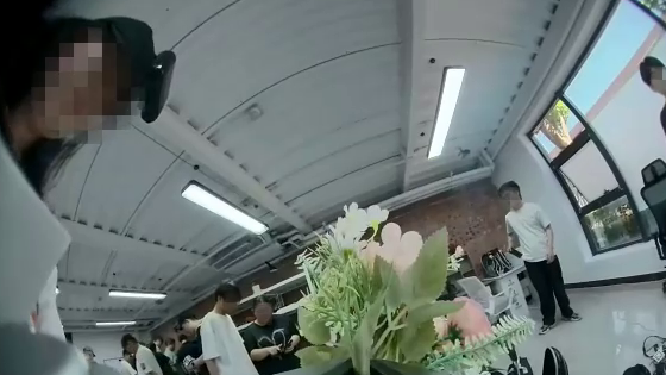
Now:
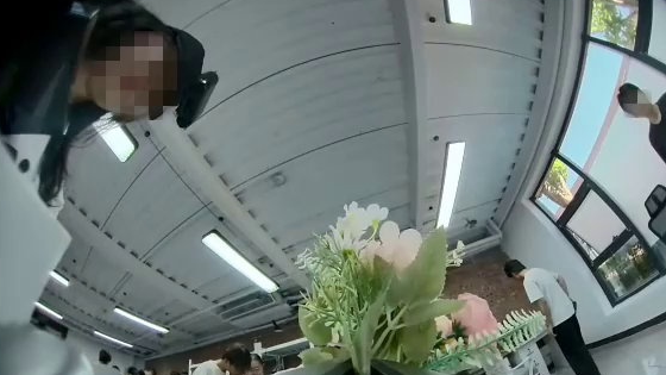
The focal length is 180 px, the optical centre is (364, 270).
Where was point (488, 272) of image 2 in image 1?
[477, 203]
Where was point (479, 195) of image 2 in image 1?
[475, 124]
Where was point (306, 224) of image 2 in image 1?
[289, 157]
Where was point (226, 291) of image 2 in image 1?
[214, 240]
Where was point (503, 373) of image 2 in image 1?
[486, 299]
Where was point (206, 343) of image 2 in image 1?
[204, 296]
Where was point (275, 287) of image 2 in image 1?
[264, 228]
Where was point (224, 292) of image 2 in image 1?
[212, 242]
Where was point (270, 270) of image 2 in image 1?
[256, 211]
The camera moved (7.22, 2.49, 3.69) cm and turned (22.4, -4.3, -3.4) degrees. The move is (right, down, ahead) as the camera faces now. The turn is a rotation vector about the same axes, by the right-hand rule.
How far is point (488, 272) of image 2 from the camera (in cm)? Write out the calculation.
Match in image 1: (477, 203)
Lens distortion: too large to triangulate
Depth ≈ 296.7 cm
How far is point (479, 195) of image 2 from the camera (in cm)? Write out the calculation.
Match in image 1: (475, 124)
Lens distortion: too large to triangulate
Depth ≈ 245.8 cm
